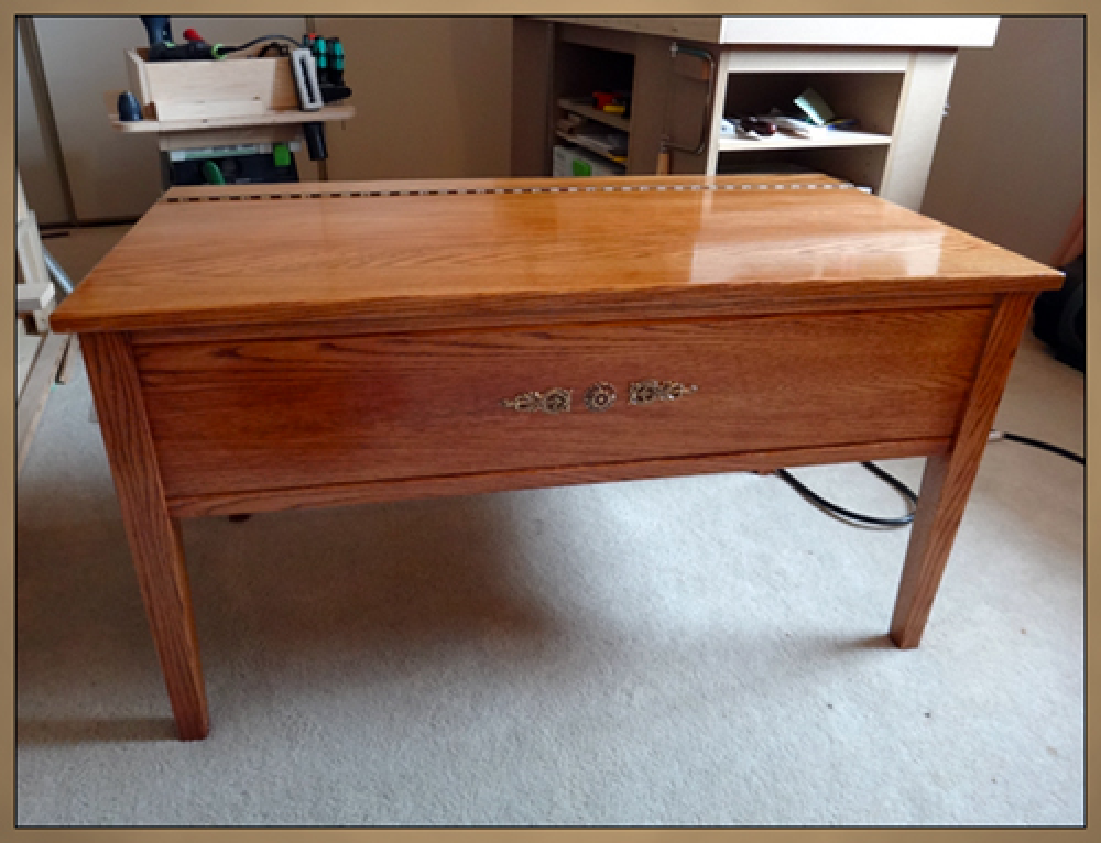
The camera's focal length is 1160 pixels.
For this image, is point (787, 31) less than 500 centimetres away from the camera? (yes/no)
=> yes
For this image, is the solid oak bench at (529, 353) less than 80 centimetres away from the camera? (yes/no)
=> no
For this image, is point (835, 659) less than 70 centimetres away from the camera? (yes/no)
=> no
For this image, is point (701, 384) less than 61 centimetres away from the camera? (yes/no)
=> no
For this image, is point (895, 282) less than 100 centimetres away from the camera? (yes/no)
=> no
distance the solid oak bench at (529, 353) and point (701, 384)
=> 21.7 centimetres
